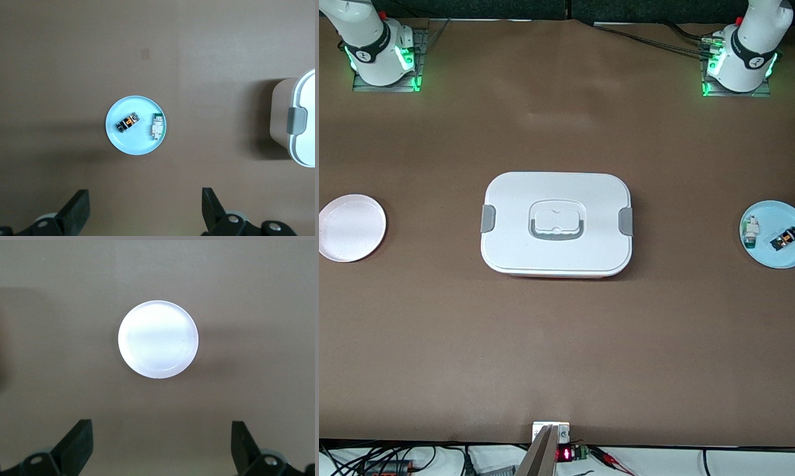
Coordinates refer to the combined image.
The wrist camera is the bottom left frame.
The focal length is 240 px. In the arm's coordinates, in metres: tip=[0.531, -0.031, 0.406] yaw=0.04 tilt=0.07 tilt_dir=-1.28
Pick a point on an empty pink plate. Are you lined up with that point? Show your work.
Empty pink plate: at (158, 340)
Going straight down, the gripper lands at: (171, 334)
Error right in the image: about -0.030 m
Error up in the image: about -0.013 m
Image right, in the arm's axes = (cos(yaw), sin(yaw)) = (cos(0.04), sin(0.04)) = (0.999, 0.040)
Image up, in the arm's axes = (-sin(yaw), cos(yaw)) = (-0.040, 0.999)
Move = error right * image right + error up * image up = -0.030 * (0.999, 0.040) + (-0.013) * (-0.040, 0.999) = (-0.029, -0.014) m
New position = tip + move = (0.531, -0.031) + (-0.029, -0.014) = (0.502, -0.045) m
Distance to move = sqrt((-0.029)^2 + (-0.014)^2) = 0.032 m
Lined up (within 0.02 m)? 0.032 >= 0.02, so no
